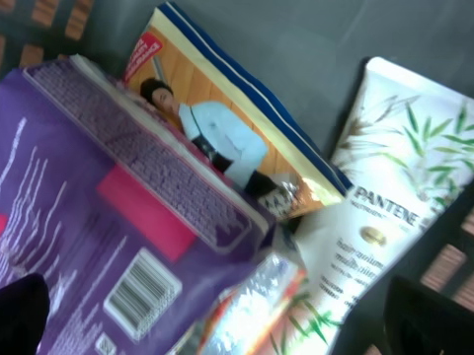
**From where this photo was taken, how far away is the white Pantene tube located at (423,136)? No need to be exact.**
About 6 inches.

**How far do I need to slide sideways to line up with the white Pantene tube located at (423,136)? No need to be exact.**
For the white Pantene tube located at (423,136): 4 inches to the right.

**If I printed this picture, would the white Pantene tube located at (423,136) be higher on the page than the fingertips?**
Yes.

